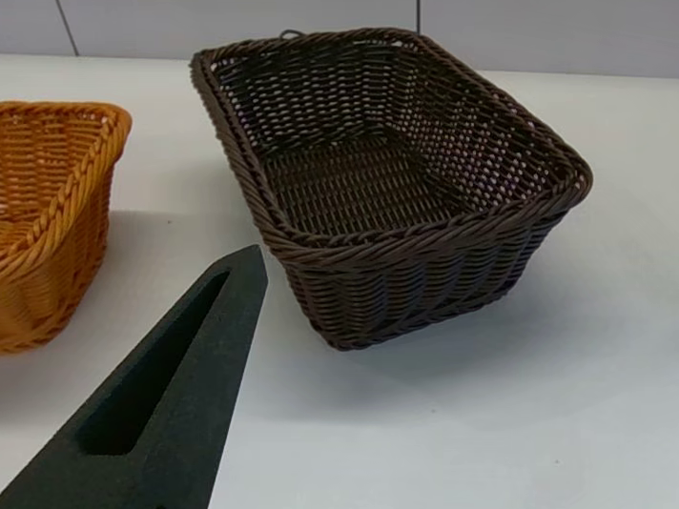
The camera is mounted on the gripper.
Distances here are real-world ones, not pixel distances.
distance from the spot at pixel 480,380 to the spot at pixel 289,427 = 13.4 centimeters.
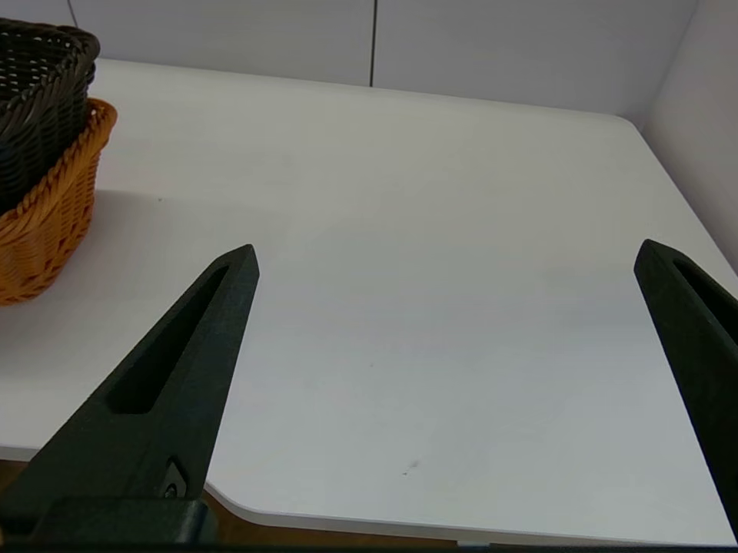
distance from the spot at pixel 392,302 to the spot at pixel 663,25 = 64.4 centimeters.
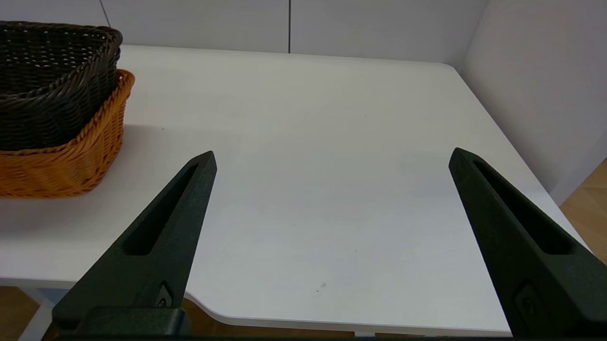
distance from the spot at pixel 481,117 to the spot at pixel 411,311 = 52.0 centimeters.
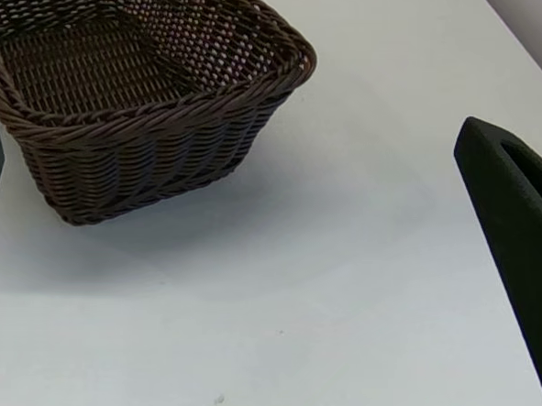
distance from the spot at pixel 276,166 to the spot at pixel 277,146 = 2.7 centimeters.
